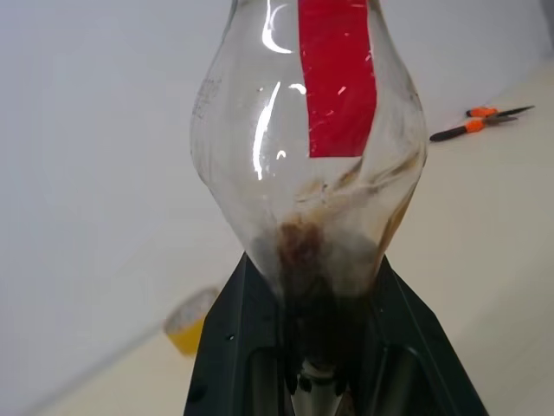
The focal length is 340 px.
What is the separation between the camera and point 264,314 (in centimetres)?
6.1

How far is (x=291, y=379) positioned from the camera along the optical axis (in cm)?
6.9

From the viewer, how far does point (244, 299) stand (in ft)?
0.210

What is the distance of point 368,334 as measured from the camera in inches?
2.54

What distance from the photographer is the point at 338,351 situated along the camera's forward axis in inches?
2.64

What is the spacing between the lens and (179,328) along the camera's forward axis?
44.7 cm

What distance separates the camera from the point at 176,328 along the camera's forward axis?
1.494 feet

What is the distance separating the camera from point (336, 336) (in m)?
0.066

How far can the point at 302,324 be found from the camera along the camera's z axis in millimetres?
65
